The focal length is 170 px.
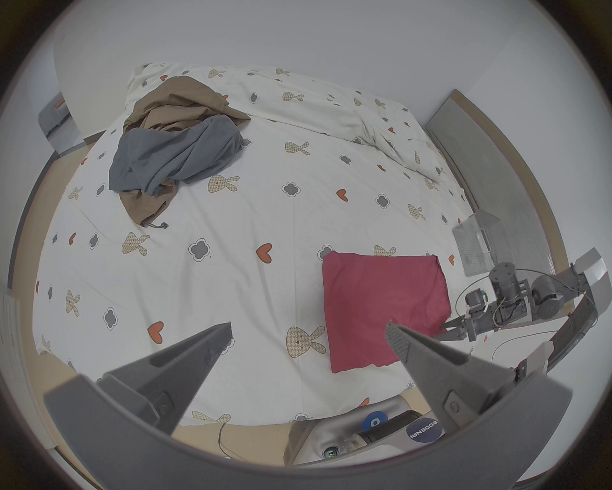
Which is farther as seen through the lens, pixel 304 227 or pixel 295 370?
pixel 304 227

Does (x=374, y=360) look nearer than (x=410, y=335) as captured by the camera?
No

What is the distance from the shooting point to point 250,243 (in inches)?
13.44

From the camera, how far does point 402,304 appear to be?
30.3 cm

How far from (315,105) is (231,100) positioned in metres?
0.35

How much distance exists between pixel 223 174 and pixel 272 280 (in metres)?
0.31

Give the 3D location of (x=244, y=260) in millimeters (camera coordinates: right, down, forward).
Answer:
(-125, 28, 326)

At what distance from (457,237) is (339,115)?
67.4cm

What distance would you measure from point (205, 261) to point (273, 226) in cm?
16.5

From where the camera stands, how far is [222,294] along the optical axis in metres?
0.29

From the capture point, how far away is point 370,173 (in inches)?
20.73

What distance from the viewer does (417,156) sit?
0.57m

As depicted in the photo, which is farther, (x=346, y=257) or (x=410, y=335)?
(x=346, y=257)

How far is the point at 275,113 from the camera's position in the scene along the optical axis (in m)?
0.52

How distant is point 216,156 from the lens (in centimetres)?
35.4

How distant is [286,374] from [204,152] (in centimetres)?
50.9

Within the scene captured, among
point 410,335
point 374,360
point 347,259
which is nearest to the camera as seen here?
point 410,335

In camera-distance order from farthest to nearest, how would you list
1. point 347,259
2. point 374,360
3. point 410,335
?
point 347,259 > point 374,360 > point 410,335

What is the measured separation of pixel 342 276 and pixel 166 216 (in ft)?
1.37

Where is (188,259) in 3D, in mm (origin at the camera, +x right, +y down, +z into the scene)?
(-242, 28, 295)

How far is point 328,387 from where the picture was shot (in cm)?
26.8

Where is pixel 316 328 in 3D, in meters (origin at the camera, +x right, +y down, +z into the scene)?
(0.020, 0.164, 0.309)

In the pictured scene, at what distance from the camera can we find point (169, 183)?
0.31 metres
